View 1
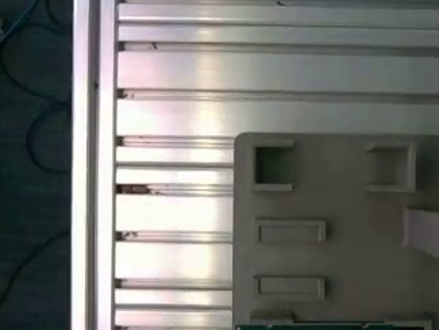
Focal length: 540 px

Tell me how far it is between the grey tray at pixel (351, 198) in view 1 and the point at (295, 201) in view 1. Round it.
around 5 centimeters
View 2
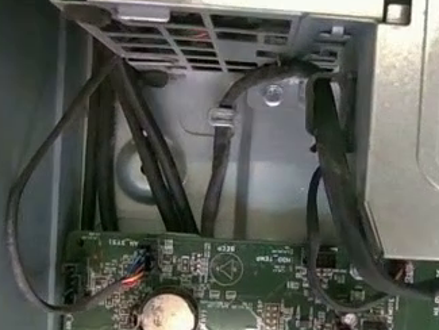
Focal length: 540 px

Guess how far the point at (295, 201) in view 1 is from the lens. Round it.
around 44 centimeters
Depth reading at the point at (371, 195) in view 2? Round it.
around 12 centimeters
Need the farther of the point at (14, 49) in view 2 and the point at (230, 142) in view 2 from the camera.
the point at (230, 142) in view 2
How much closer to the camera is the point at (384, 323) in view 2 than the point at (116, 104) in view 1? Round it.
27 centimeters
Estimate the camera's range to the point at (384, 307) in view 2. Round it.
around 20 centimeters
